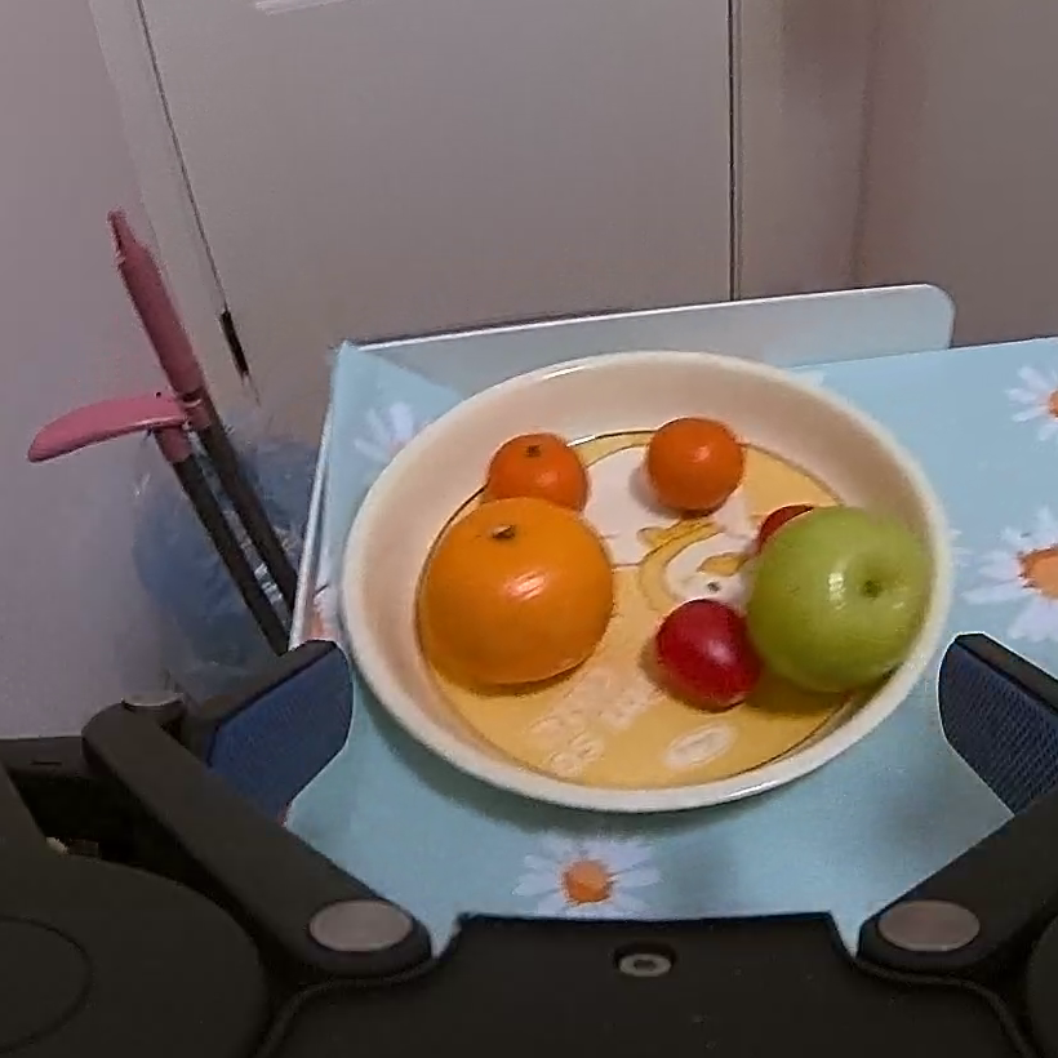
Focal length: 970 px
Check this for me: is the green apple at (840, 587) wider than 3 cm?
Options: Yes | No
Yes
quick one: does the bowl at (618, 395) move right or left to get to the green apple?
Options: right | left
right
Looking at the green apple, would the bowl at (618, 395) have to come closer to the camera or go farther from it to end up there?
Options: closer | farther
closer
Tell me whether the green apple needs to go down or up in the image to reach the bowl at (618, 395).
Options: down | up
up
